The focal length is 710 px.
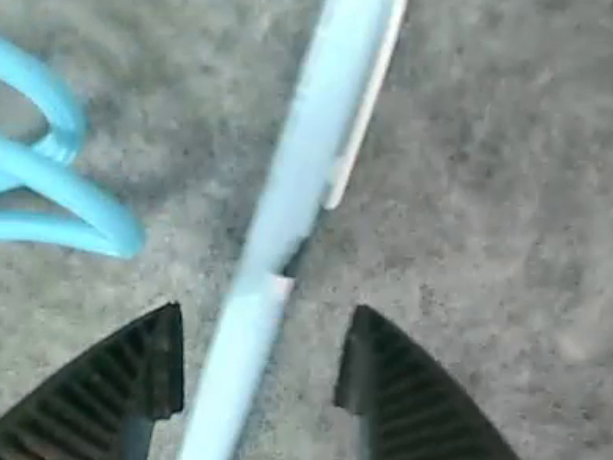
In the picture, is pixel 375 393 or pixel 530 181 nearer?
pixel 375 393

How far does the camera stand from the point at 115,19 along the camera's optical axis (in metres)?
0.125

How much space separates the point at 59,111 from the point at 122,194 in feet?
0.078

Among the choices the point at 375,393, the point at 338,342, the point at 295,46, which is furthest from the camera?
the point at 338,342

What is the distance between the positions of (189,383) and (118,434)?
5.5 cm

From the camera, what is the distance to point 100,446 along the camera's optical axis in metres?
0.093

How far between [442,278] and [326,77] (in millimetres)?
47

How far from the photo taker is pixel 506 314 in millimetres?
150

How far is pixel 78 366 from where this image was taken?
0.352ft

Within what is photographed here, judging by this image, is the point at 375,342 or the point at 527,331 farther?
the point at 527,331

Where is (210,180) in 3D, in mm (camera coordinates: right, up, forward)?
(-19, 10, 136)

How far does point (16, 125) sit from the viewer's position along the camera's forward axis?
0.423 feet

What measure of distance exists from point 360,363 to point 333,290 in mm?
30

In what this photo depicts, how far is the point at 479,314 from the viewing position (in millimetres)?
150

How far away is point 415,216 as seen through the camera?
142mm

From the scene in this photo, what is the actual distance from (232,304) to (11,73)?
61 millimetres

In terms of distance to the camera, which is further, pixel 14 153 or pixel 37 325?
pixel 37 325

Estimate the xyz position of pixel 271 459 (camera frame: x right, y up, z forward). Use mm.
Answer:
(-8, -50, 157)

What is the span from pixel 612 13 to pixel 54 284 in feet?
0.384

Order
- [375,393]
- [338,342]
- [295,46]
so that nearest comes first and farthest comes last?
[375,393] < [295,46] < [338,342]

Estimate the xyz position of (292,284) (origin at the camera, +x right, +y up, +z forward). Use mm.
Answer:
(-3, -11, 144)

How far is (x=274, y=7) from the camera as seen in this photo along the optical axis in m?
0.127

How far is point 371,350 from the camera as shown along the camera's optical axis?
11.8cm
